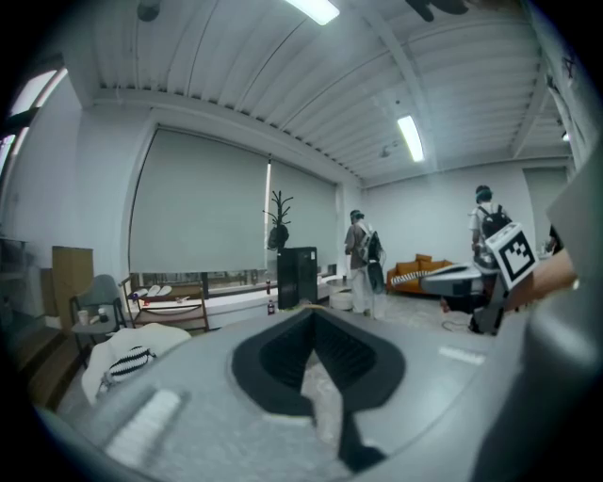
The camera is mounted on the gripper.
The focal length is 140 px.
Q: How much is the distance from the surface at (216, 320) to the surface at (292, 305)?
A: approximately 0.9 metres
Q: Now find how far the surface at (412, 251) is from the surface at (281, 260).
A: approximately 2.8 metres
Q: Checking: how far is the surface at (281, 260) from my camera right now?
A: approximately 1.6 metres
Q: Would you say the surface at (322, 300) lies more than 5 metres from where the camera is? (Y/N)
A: N
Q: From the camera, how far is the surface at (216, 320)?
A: approximately 1.3 metres
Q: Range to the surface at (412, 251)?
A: approximately 2.7 metres
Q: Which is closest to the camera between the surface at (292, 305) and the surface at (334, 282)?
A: the surface at (292, 305)
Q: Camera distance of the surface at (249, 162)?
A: approximately 1.8 metres
